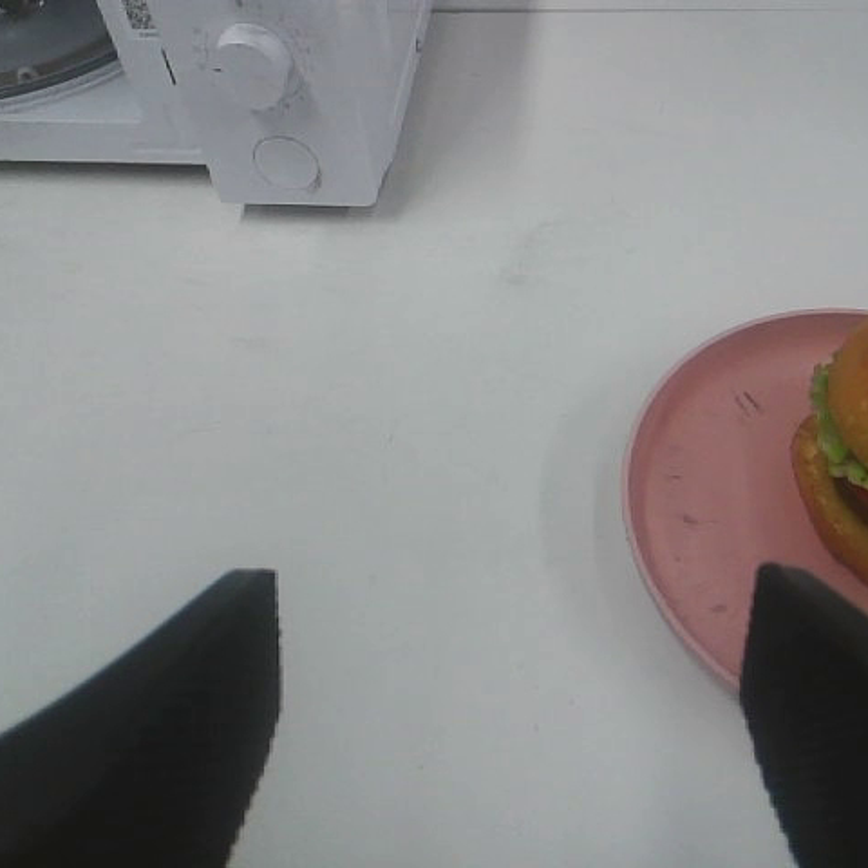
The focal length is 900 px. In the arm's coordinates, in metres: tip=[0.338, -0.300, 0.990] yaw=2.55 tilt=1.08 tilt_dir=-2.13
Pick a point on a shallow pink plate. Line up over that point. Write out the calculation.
Shallow pink plate: at (707, 489)
Where the gripper would land: below the image
Error right in the image ≈ 0.080 m
Error up in the image ≈ 0.170 m
Image right, in the arm's axes = (cos(yaw), sin(yaw)) = (cos(2.55), sin(2.55)) = (-0.830, 0.558)
Image up, in the arm's axes = (-sin(yaw), cos(yaw)) = (-0.558, -0.830)
Move = error right × image right + error up × image up = 0.080 × (-0.830, 0.558) + 0.170 × (-0.558, -0.830) = (-0.161, -0.096) m
New position = tip + move = (0.338, -0.300) + (-0.161, -0.096) = (0.177, -0.396) m
Length of the move = √((-0.161)² + (-0.096)²) = 0.187 m
Lined up before moving (within 0.02 m)? 0.187 ≥ 0.02, so no
